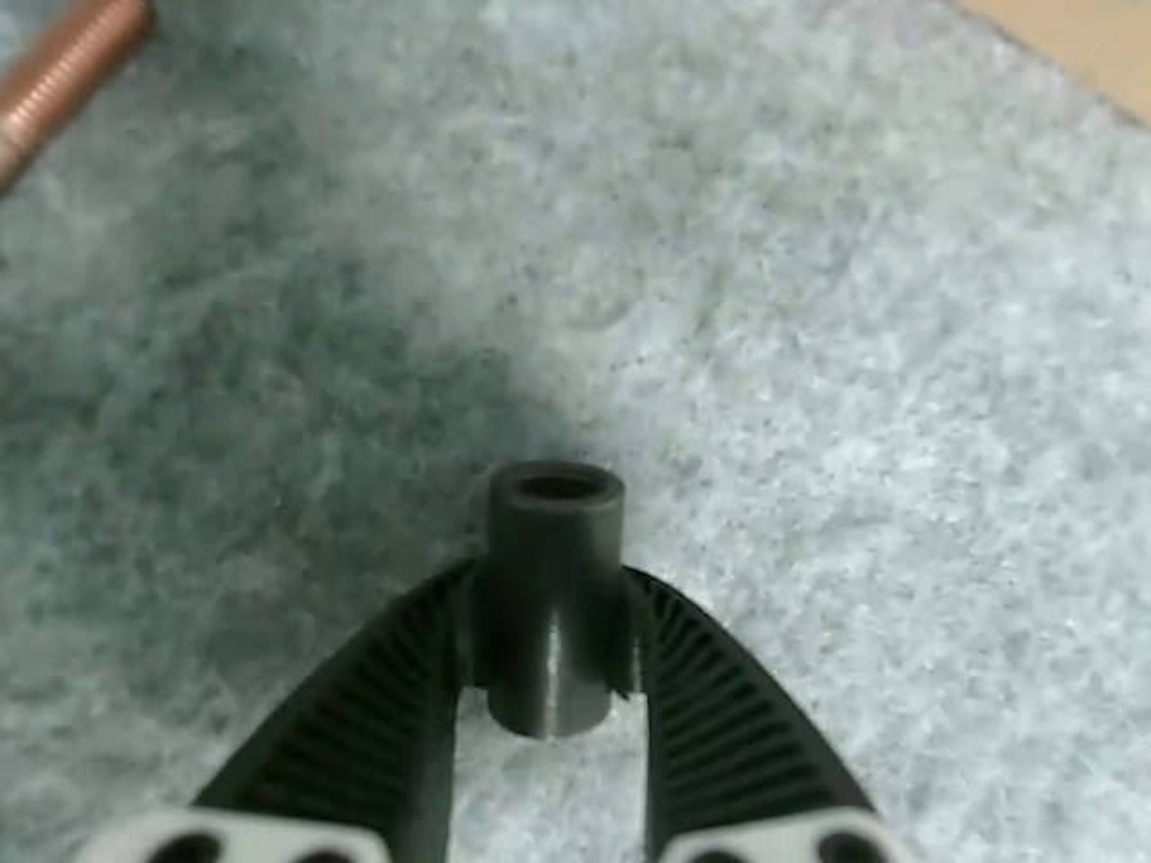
In reality, the dark sleeve is 2.2 centimetres wide.
The physical length of the dark sleeve comes to roughly 3.7 centimetres.
The distance between the camera and the dark sleeve comes out to 10.2 centimetres.
